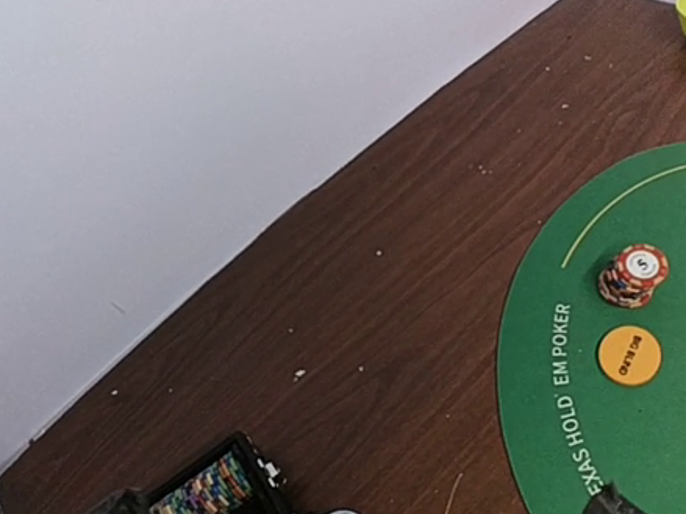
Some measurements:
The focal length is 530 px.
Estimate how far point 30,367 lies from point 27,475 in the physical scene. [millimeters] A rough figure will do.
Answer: 121 mm
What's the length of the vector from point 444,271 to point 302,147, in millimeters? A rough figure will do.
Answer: 221 mm
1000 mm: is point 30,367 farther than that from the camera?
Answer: No
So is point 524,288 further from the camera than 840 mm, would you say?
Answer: No
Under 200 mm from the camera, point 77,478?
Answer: No
